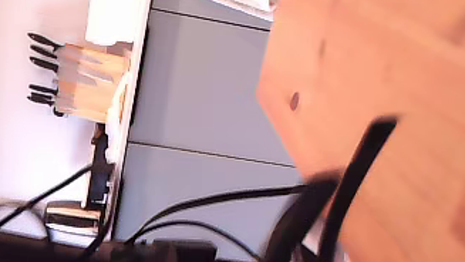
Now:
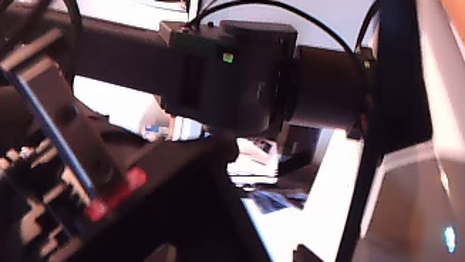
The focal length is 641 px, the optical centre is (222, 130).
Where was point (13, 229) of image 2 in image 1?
out of view
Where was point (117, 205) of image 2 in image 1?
out of view
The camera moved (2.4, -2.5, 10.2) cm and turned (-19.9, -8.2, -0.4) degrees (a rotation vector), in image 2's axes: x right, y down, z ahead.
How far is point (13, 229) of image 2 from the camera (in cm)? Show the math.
Match in image 1: out of view, so can't triangulate
Estimated depth ≈ 22.8 cm
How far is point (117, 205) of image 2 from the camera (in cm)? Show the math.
Match in image 1: out of view, so can't triangulate
Estimated depth ≈ 18.2 cm
